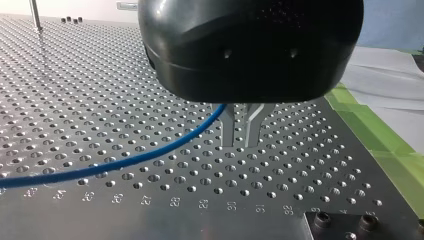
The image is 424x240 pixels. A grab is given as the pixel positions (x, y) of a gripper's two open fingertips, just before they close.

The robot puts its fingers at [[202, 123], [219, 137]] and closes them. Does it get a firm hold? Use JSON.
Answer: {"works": false, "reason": "misses"}

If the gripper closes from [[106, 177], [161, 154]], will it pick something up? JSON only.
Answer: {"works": false, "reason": "too_narrow"}

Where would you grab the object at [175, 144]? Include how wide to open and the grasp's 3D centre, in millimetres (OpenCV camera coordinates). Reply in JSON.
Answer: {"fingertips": [[129, 153], [130, 179]], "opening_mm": 35, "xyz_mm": [-68, 29, 242]}

